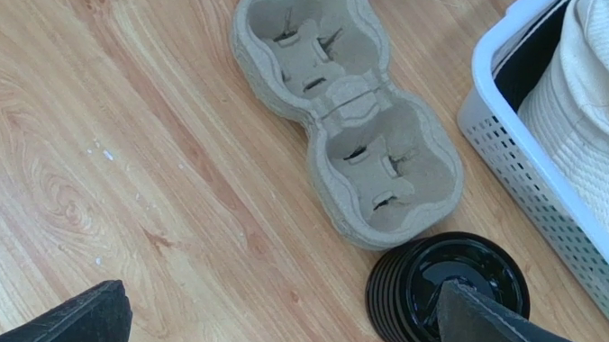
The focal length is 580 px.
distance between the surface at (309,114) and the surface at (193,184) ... 106 mm
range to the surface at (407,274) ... 390 mm
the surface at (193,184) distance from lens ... 447 mm
